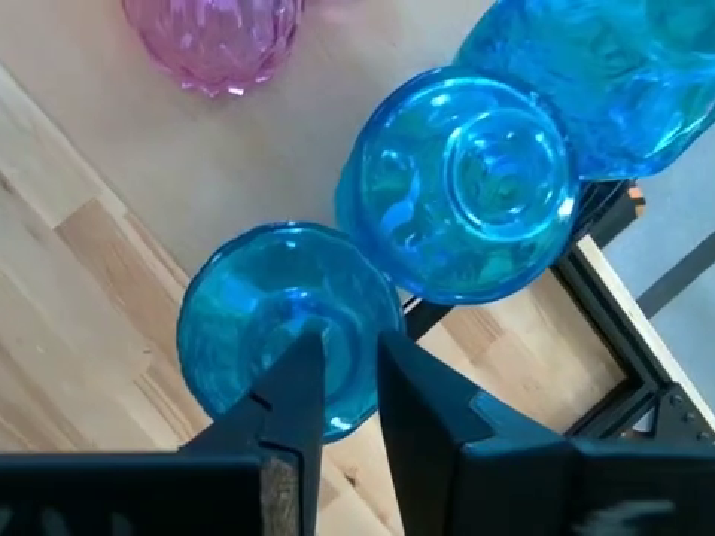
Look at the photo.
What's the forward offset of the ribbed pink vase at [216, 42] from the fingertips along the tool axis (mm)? 86
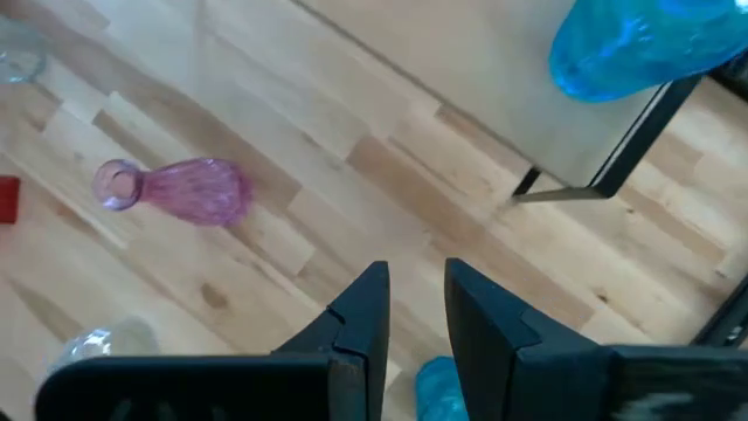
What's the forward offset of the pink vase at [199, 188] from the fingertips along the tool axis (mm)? 212
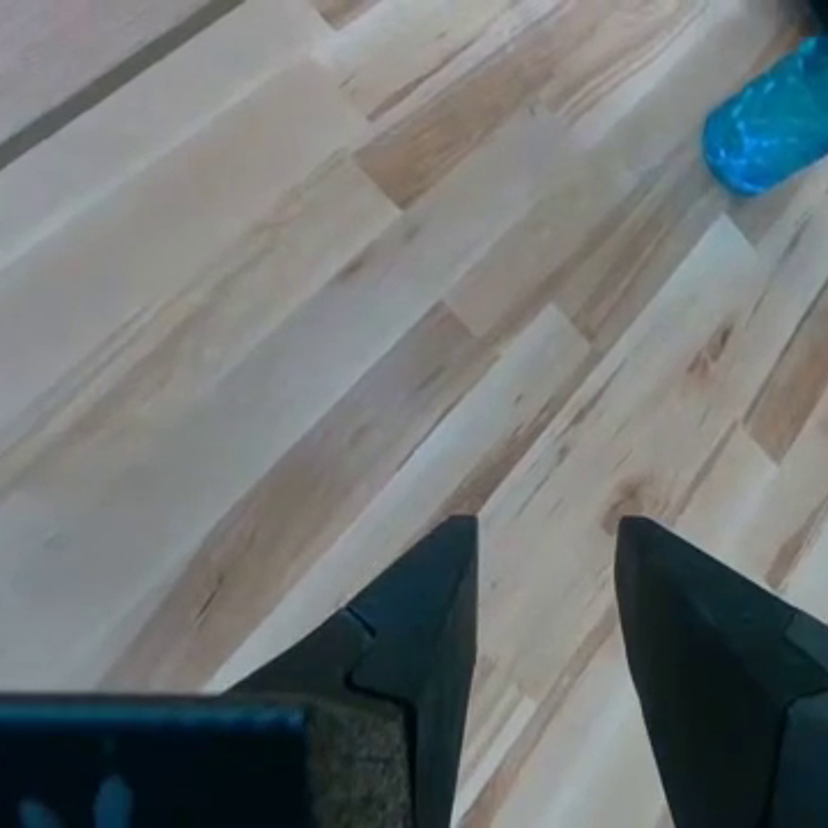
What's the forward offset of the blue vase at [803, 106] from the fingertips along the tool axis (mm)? 361
